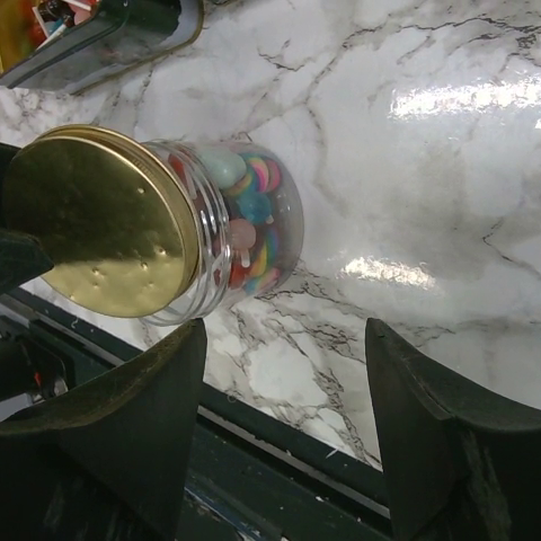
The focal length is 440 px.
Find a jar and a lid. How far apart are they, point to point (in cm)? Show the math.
Jar: pixel (160, 231), depth: about 16.3 cm
Lid: pixel (105, 209), depth: about 16.8 cm
Offset in the image plane: about 2.5 cm
Depth offset = 16.8 - 16.3 = 0.5 cm
Straight-line distance = sqrt(offset in the image plane^2 + depth offset^2) = sqrt(2.5^2 + 0.5^2) = 2.5 cm
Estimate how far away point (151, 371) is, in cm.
9.9
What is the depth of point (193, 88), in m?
0.25
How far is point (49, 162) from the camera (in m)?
0.17
